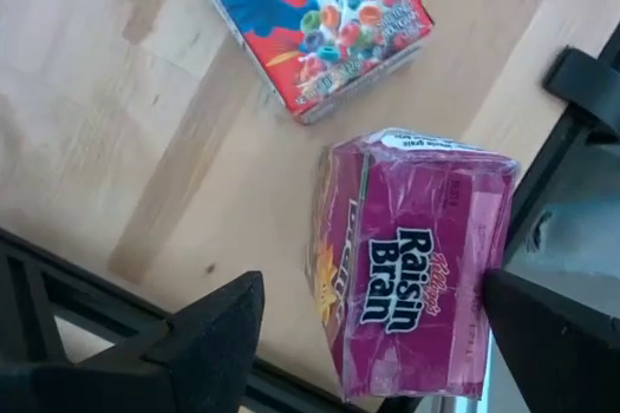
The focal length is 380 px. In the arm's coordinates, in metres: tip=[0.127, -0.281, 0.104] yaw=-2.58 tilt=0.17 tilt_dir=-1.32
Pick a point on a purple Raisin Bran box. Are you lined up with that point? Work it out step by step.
Purple Raisin Bran box: at (415, 190)
Going straight down, the gripper lands at: (370, 283)
Gap right in the image ≈ 0.011 m
Gap up in the image ≈ 0.027 m
Image right, in the arm's axes = (cos(yaw), sin(yaw)) = (cos(-2.58), sin(-2.58)) = (-0.846, -0.533)
Image up, in the arm's axes = (-sin(yaw), cos(yaw)) = (0.533, -0.846)
Move = gap right × image right + gap up × image up = 0.011 × (-0.846, -0.533) + 0.027 × (0.533, -0.846) = (0.005, -0.029) m
Goal = tip + move = (0.127, -0.281) + (0.005, -0.029) = (0.132, -0.310) m
Length of the move = √(0.005² + (-0.029)²) = 0.029 m
Lined up (within 0.02 m)? 0.029 ≥ 0.02, so no
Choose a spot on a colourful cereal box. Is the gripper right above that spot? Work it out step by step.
Colourful cereal box: at (322, 45)
Going straight down, the gripper lands at: (370, 283)
Gap right in the image ≈ -0.010 m
Gap up in the image ≈ 0.081 m
Image right, in the arm's axes = (cos(yaw), sin(yaw)) = (cos(-2.58), sin(-2.58)) = (-0.846, -0.533)
Image up, in the arm's axes = (-sin(yaw), cos(yaw)) = (0.533, -0.846)
Move = gap right × image right + gap up × image up = -0.010 × (-0.846, -0.533) + 0.081 × (0.533, -0.846) = (0.052, -0.063) m
Goal = tip + move = (0.127, -0.281) + (0.052, -0.063) = (0.179, -0.344) m
Length of the move = √(0.052² + (-0.063)²) = 0.082 m
Lined up (within 0.02 m)? 0.082 ≥ 0.02, so no
